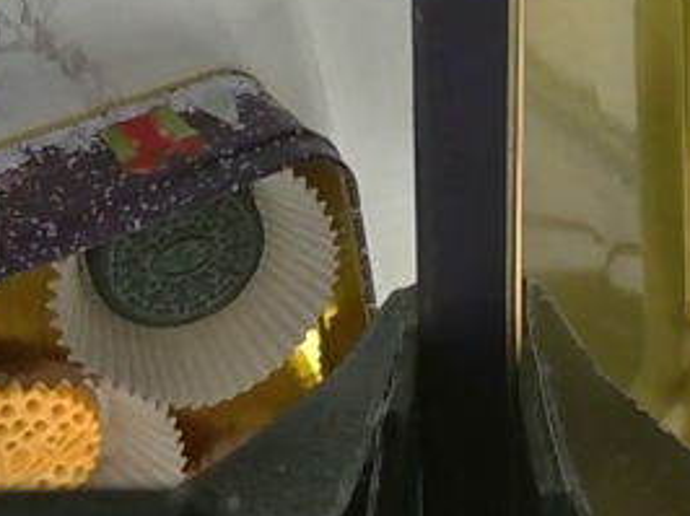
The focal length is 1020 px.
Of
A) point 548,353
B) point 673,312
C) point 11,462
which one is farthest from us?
point 11,462

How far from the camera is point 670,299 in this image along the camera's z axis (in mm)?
253

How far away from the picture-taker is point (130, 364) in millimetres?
273

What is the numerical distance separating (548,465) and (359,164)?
232 millimetres

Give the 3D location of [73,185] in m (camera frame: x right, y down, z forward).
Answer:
(-0.059, -0.016, 0.232)

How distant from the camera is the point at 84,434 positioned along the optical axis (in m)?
0.29

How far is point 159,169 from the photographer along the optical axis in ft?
0.77

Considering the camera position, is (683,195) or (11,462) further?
(11,462)

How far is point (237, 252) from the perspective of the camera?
281 millimetres

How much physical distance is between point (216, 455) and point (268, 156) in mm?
118

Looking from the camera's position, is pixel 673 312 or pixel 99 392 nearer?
pixel 673 312

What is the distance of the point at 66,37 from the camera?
0.825 ft

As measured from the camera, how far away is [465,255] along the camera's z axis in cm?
11.1

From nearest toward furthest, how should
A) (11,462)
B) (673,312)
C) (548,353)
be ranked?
(548,353) < (673,312) < (11,462)

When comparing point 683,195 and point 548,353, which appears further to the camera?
point 683,195

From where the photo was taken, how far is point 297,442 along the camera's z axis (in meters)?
0.09

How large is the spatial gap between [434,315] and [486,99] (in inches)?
1.00

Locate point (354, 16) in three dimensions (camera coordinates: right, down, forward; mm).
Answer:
(3, -68, 283)

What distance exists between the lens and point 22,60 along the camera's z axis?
25.0 centimetres

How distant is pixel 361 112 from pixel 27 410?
0.12 metres

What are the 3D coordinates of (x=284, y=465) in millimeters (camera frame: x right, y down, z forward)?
(-5, 16, 83)

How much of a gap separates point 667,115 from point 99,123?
14.0cm

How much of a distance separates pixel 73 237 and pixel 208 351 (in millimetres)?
80
